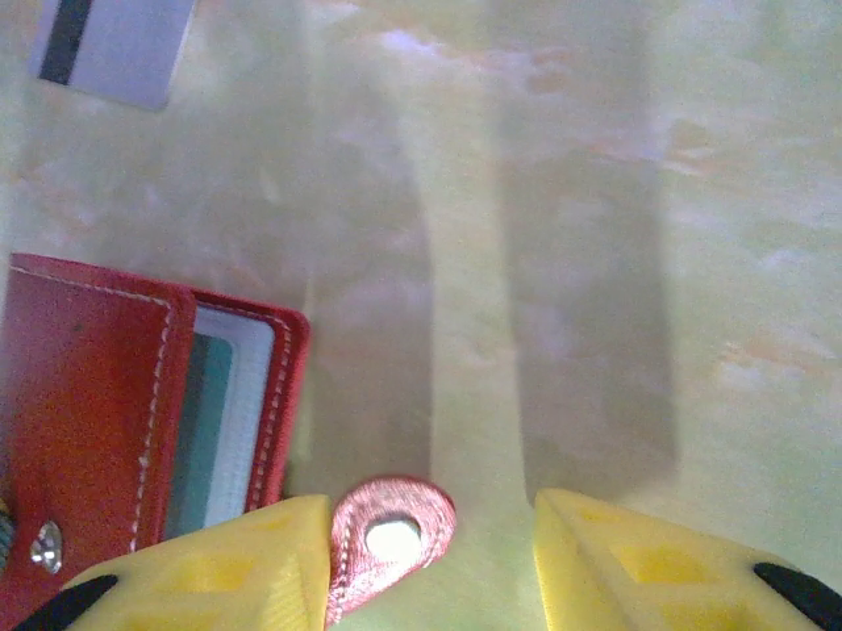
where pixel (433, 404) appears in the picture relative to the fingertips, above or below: above
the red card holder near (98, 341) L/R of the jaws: left
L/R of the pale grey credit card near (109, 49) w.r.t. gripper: left
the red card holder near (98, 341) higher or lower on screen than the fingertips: higher
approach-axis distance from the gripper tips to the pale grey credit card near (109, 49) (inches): 3
